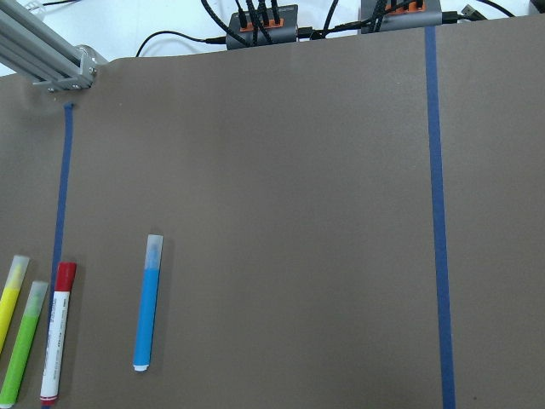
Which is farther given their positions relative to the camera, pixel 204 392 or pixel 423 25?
pixel 423 25

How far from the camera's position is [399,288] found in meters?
0.355

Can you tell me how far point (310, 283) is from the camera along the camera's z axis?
37.3cm

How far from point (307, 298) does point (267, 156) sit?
147 mm

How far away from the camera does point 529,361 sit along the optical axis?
324 millimetres

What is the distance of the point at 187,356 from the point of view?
38.5 cm

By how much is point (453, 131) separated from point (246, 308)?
0.258m

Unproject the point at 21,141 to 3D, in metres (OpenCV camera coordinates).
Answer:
(-0.303, -0.075, 0.473)

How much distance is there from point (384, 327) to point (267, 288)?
11.2 centimetres

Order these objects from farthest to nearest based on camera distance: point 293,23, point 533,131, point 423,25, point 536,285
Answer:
1. point 293,23
2. point 423,25
3. point 533,131
4. point 536,285

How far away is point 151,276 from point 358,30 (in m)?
0.383

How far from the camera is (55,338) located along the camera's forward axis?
40.6 centimetres

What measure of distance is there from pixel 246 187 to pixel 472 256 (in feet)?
0.722

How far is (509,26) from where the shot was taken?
0.374 metres

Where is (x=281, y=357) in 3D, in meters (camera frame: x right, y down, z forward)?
(0.008, 0.144, 0.366)

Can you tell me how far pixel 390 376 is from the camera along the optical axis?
344 mm

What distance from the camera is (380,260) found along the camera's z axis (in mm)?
363

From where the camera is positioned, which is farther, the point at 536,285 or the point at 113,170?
the point at 113,170

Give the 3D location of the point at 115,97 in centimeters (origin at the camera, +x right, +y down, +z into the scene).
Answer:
(-18.2, -12.2, 45.4)

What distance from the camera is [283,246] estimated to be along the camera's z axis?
0.384 metres

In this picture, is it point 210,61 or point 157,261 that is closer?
point 157,261

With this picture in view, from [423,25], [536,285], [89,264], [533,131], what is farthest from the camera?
[423,25]

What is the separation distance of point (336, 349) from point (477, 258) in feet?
0.488
